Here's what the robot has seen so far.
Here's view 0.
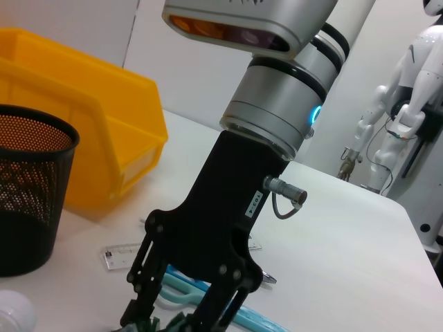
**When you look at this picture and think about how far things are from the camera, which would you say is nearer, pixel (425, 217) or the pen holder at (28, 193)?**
Pretty sure it's the pen holder at (28, 193).

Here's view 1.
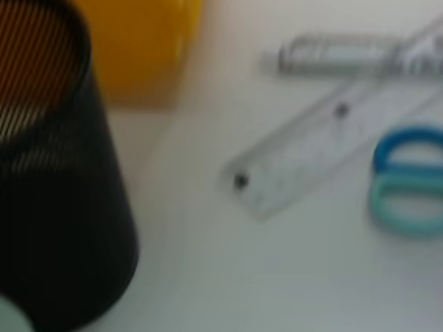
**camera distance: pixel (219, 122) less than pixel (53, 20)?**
nope

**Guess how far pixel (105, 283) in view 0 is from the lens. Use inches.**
It's roughly 13in from the lens.

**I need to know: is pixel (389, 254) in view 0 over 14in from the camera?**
yep

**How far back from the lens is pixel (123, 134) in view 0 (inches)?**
Its depth is about 20in.

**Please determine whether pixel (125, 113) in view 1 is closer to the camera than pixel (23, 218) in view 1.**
nope

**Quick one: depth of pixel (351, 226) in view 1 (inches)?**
It's about 14in away.

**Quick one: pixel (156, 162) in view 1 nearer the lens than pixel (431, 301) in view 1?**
nope

